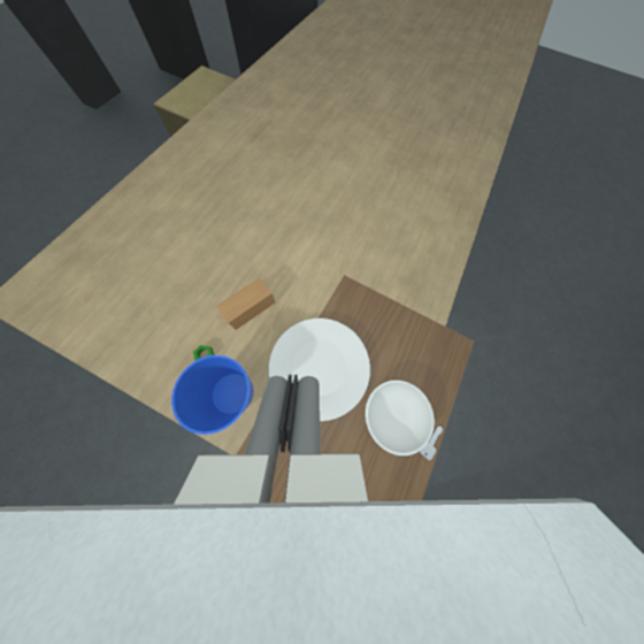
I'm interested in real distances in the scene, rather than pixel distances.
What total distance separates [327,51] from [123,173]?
69.36 inches

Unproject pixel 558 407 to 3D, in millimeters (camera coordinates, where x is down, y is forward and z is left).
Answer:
(479, 1235, -1322)

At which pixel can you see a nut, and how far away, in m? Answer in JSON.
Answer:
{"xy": [201, 350], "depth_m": 0.353}

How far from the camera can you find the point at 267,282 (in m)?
0.404

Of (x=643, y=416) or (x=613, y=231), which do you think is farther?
(x=613, y=231)

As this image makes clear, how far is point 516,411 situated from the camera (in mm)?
1217

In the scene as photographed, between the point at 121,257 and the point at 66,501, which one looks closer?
the point at 121,257

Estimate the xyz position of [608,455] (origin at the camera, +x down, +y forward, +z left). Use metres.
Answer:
(0.709, 1.169, -1.519)

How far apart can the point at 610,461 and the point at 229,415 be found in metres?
1.945

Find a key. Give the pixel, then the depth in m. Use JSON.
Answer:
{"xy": [430, 446], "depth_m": 0.328}

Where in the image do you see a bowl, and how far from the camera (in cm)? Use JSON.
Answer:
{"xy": [399, 418], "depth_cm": 33.8}

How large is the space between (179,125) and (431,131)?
130.0 cm

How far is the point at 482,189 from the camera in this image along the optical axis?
0.509 meters

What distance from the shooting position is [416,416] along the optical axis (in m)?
0.334

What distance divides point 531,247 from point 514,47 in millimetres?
1284

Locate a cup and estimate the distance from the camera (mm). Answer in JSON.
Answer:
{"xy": [211, 395], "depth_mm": 331}

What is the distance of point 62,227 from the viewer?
1435mm

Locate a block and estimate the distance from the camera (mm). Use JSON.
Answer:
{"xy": [246, 304], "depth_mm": 348}

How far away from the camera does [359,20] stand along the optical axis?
72.4 cm

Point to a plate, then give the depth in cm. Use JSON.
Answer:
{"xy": [324, 361], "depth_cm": 35.9}

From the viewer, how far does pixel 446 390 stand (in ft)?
1.178

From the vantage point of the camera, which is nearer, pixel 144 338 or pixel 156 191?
pixel 144 338

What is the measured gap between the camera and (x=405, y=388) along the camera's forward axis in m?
0.337
